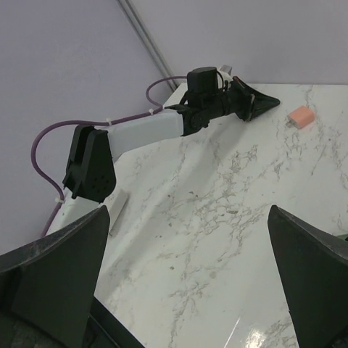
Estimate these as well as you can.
### I want the depth gap: how far behind point (55, 267) is point (345, 106)?
approx. 51.2 cm

### What's the depth to point (317, 241)?
approx. 9.3 cm

### Give me the depth of point (219, 63).
approx. 85.0 cm

### how far away is point (22, 169) from the camera in this shot
approx. 79.6 cm

### What's the extra depth of point (98, 120) beyond point (323, 70)?
approx. 25.9 cm

### need distance point (219, 63) to point (317, 241)
approx. 84.2 cm

